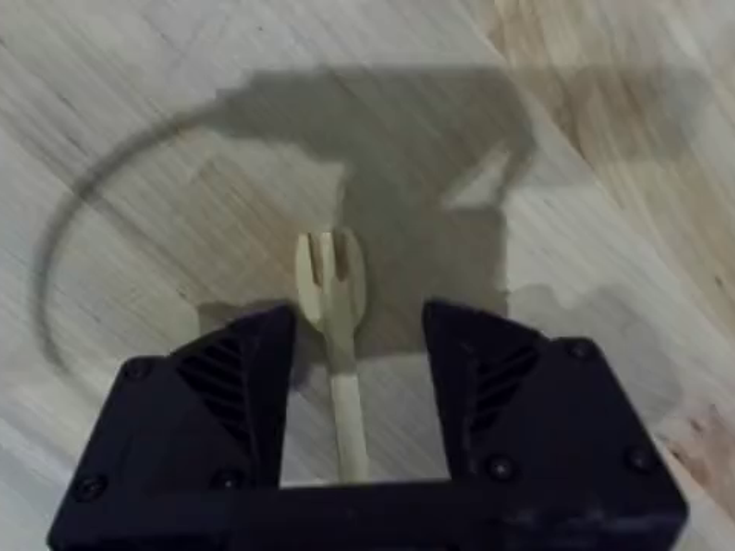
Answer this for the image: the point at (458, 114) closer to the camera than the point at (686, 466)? yes
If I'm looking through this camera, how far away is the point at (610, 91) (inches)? I'd say 7.4 inches.
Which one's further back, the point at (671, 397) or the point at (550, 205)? That's the point at (671, 397).
